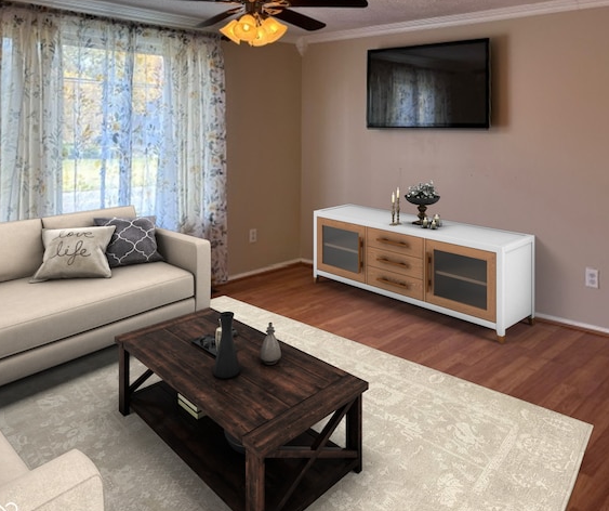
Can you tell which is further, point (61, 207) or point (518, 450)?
point (61, 207)

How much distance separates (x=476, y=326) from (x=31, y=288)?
3101mm

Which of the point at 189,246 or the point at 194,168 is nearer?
the point at 189,246

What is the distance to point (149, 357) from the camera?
2417 mm

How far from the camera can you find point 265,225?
18.0 ft

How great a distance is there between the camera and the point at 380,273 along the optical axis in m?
4.38

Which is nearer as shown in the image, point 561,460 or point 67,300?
point 561,460

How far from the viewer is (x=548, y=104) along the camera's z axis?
3762 mm

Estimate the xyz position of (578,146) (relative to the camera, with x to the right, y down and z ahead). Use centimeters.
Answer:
(201, -80, 365)

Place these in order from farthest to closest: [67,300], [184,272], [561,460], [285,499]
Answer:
[184,272] > [67,300] > [561,460] > [285,499]

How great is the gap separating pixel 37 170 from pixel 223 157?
163 centimetres

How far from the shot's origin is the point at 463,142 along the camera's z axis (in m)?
4.29

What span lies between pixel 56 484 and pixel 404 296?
332cm

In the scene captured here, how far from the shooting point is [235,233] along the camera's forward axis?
5.24 meters

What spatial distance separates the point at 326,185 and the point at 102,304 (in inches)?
118

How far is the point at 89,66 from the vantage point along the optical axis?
3.97 meters

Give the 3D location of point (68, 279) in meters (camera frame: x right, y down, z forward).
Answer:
(-1.53, 0.16, 3.36)

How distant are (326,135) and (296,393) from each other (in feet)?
12.6

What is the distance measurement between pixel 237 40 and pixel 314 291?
2570 mm

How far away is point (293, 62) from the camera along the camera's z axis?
542 centimetres

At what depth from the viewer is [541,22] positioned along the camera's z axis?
12.2ft

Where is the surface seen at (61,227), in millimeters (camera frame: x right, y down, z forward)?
(-1708, -195, 3618)

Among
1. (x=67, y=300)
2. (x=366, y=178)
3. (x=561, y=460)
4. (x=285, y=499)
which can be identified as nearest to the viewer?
(x=285, y=499)
